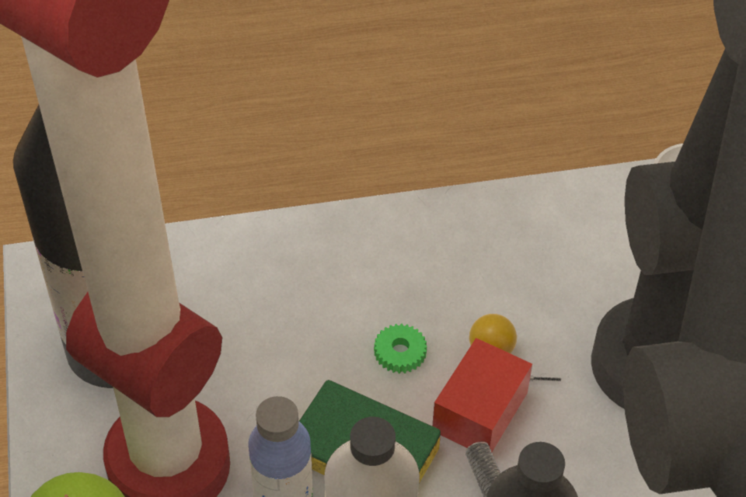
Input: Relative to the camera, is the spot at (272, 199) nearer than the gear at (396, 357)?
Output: Nope.
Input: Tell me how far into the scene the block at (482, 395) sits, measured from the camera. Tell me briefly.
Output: It's about 42.7 inches away.
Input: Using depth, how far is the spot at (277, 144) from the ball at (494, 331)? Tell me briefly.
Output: It comes to 50.2 inches.
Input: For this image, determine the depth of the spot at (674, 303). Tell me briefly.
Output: It's about 40.8 inches away.
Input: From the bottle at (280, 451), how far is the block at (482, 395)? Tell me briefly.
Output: About 7.4 inches.
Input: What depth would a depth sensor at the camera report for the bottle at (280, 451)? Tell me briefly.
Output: It's roughly 38.6 inches from the lens.
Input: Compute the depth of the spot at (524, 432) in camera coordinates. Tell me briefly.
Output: Somewhere near 43.8 inches.
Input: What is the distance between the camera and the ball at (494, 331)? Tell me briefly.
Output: 44.5 inches or so.
